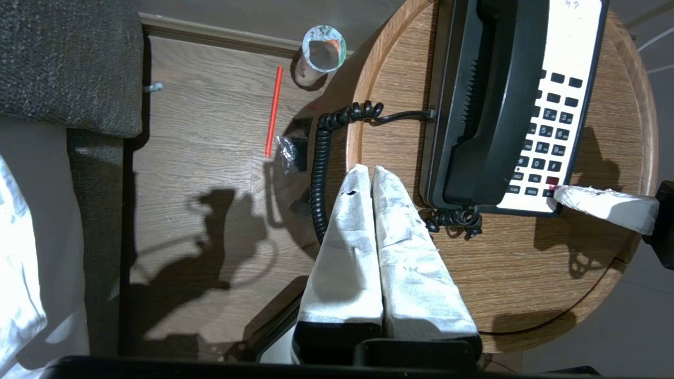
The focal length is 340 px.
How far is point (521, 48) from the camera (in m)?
0.24
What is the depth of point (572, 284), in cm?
38.9
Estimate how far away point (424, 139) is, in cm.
31.4
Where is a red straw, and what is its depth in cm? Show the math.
Location: (279, 70)
Edge pixels: (267, 156), (280, 66)
Size in the image = √((280 − 267)² + (156 − 66)²) = 91 px
True size ≈ 24.2 cm
Depth = focal length × true size ÷ size in the image = 340 × 24.2 ÷ 91 = 90.4 cm
